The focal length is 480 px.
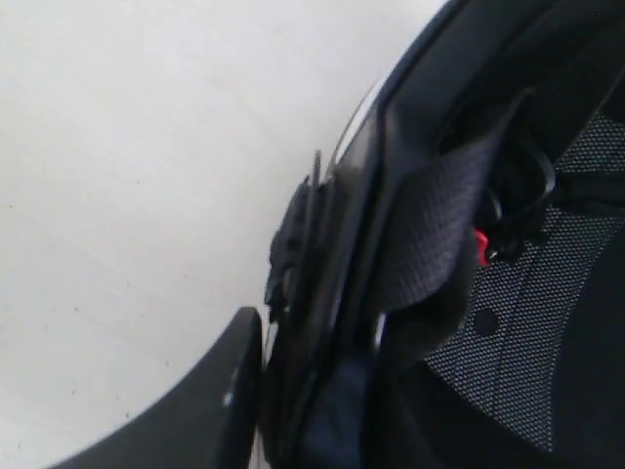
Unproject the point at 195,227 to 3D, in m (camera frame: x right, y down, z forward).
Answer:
(-0.051, 0.006, 0.213)

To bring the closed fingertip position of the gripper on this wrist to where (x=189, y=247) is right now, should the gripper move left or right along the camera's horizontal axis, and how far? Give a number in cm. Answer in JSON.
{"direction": "left", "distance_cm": 5.3}

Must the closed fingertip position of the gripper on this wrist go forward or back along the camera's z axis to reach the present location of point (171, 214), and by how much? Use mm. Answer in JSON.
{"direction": "forward", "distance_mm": 91}

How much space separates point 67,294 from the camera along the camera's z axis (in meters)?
0.20

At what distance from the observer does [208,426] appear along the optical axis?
0.07 meters

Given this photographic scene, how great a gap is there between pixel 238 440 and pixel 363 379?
26mm

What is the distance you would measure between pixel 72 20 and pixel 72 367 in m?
0.14

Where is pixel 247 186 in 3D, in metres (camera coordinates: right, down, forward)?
(-0.029, -0.013, 0.221)

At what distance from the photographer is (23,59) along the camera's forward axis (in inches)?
7.76

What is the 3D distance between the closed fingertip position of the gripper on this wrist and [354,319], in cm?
4.9

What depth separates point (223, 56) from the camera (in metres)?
0.22

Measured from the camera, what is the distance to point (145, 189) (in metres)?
0.21

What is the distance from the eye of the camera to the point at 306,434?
7.7cm

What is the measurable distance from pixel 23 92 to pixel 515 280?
21.3cm

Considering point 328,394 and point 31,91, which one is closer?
point 328,394

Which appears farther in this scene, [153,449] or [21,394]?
[21,394]

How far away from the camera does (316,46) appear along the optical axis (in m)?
0.23

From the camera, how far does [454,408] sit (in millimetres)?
75

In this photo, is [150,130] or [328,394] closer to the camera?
[328,394]

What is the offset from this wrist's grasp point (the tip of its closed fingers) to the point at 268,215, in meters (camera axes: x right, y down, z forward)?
(-0.019, -0.031, 0.102)

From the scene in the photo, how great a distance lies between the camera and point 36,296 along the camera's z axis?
0.20m

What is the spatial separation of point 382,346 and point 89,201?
16.4 cm

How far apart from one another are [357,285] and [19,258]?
0.17 meters

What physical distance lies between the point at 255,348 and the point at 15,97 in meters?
0.16

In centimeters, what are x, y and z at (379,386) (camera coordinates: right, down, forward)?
(1.2, 3.0, 8.5)
